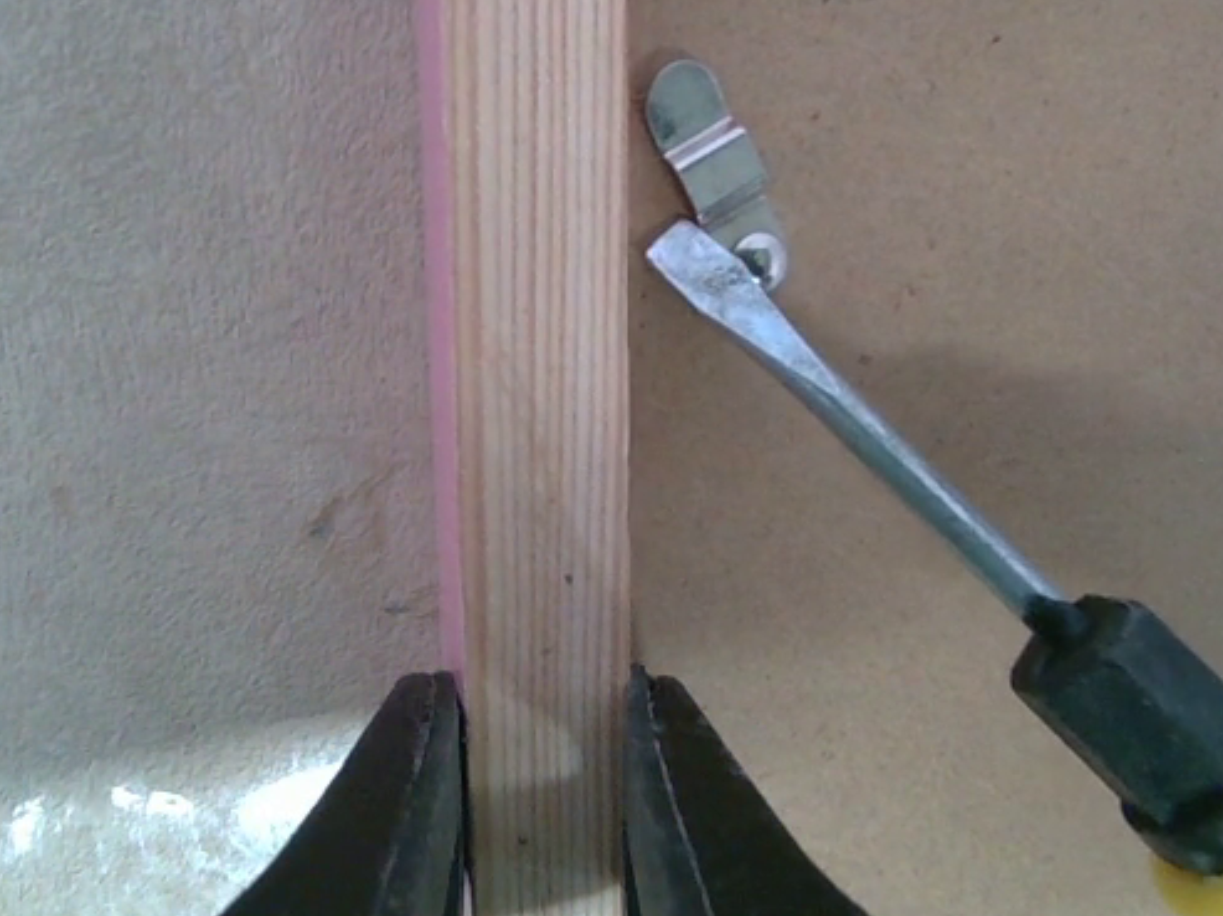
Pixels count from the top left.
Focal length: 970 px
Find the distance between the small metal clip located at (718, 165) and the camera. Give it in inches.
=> 3.5
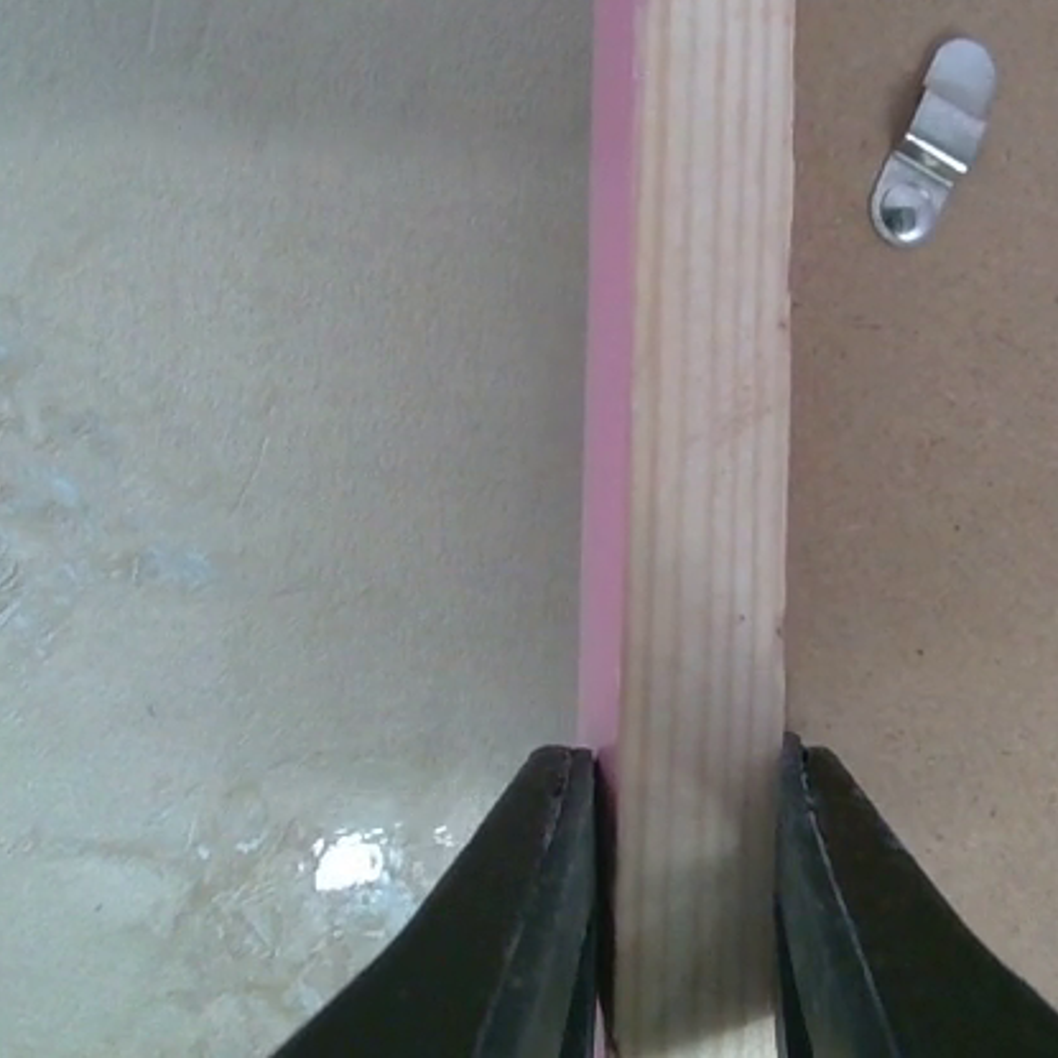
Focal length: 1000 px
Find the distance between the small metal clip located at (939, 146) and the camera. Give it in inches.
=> 8.0
